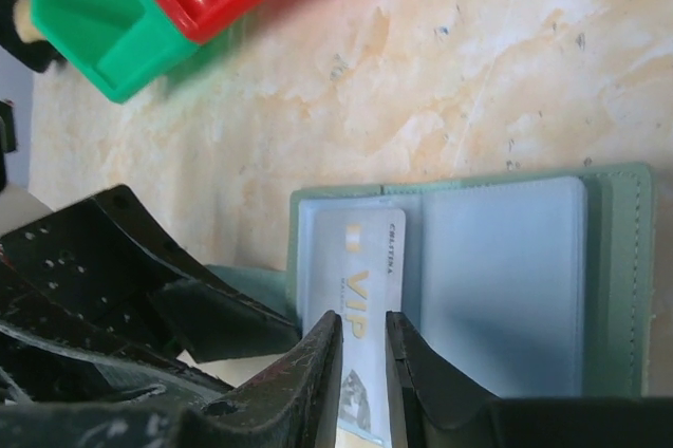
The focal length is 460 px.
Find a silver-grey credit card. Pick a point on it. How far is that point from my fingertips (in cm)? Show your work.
Where the fingertips would meet: at (365, 319), depth ≈ 14.9 cm
Silver-grey credit card: at (353, 287), depth ≈ 18.4 cm
Ahead = object depth - fingertip depth = 18.4 - 14.9 = 3.5 cm
Right of the fingertips ≈ -0.6 cm
Down from the fingertips ≈ -0.8 cm
Distance = √(ahead² + right² + down²) = √(3.5² + (-0.6)² + (-0.8)²) = 3.6 cm
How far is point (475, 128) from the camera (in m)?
0.160
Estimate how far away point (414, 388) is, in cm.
8.6
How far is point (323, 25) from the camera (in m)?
0.217
